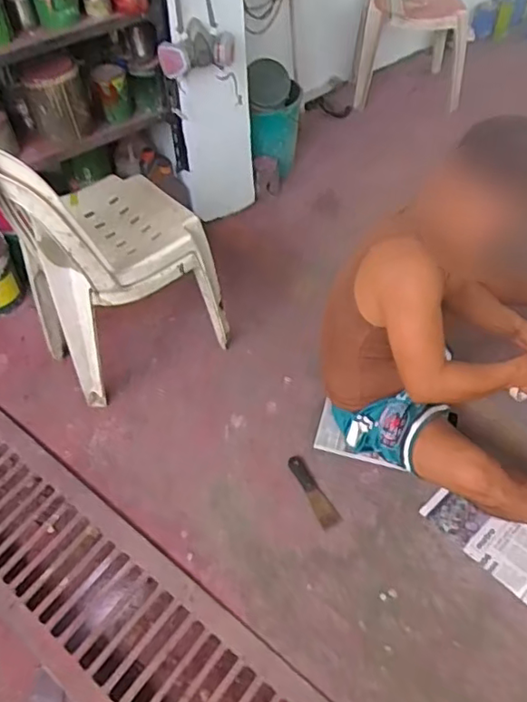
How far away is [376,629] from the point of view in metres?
1.275

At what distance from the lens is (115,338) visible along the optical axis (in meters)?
1.790

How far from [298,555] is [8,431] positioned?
2.911ft

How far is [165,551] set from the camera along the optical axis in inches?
55.45

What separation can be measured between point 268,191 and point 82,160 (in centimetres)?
70.6

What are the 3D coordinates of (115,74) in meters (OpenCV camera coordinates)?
(-0.454, -0.848, 1.806)

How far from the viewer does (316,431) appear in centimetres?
162.9

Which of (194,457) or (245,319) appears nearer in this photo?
(194,457)

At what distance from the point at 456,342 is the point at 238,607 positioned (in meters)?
0.900

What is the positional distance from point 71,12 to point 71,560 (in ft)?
4.917

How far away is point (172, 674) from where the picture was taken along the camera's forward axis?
126.2cm

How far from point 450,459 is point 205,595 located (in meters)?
0.624

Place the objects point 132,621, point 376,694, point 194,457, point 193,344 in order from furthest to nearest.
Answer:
point 193,344, point 194,457, point 132,621, point 376,694

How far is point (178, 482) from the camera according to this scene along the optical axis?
5.051ft

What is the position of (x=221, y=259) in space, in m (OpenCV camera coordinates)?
(-0.141, -0.308, 1.992)

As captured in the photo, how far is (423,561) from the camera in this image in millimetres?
1359

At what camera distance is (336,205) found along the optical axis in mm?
2398

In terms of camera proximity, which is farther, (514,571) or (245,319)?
(245,319)

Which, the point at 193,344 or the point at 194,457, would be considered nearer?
the point at 194,457

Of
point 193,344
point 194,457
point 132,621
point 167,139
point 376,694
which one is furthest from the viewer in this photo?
point 167,139

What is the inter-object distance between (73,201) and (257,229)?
0.907m

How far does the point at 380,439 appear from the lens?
141.3cm

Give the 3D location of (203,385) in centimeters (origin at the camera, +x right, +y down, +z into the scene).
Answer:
(-17.7, 10.3, 175.0)
